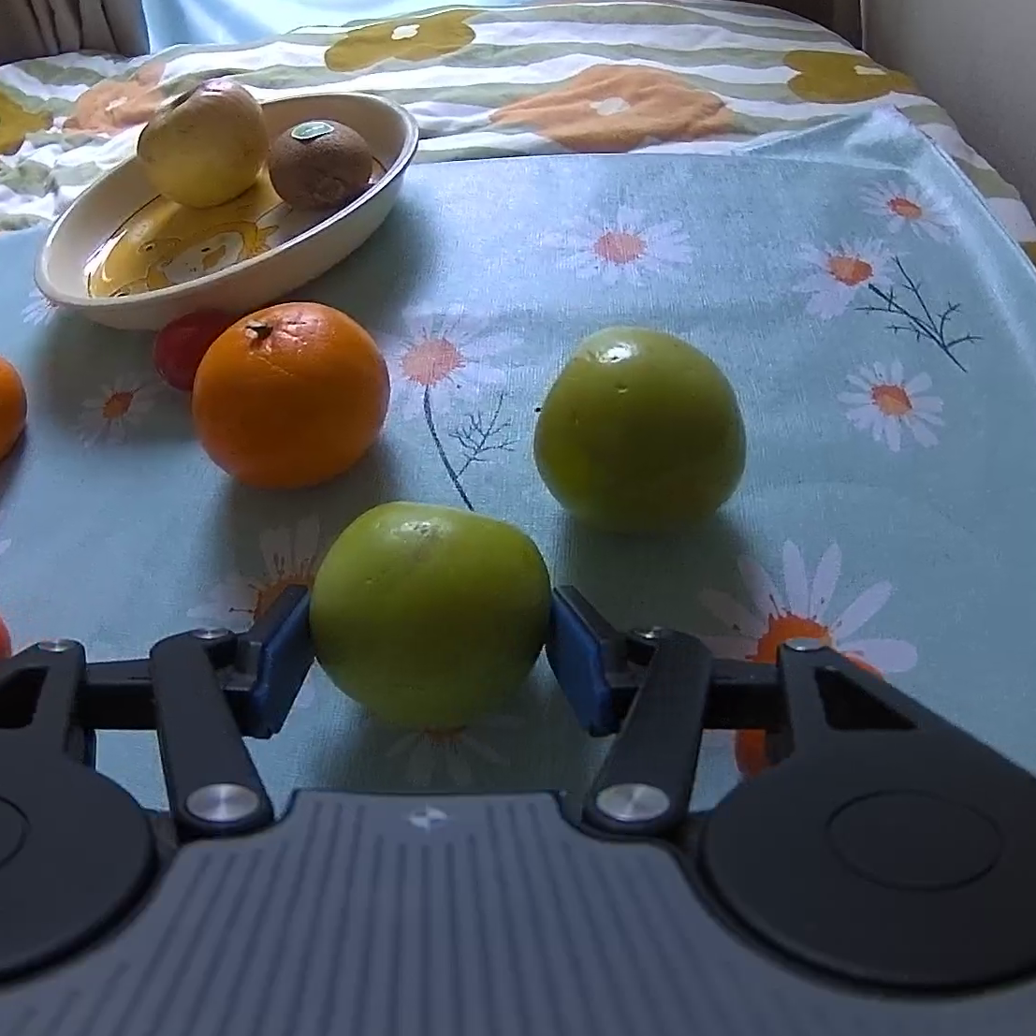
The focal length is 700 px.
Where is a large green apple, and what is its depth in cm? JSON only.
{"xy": [428, 601], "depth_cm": 11.8}
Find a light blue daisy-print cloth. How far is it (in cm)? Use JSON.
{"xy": [948, 503], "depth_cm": 16.7}
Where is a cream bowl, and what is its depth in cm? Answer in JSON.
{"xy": [100, 211], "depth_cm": 35.5}
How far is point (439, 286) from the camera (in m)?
0.279
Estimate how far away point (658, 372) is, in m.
0.161
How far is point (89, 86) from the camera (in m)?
1.277
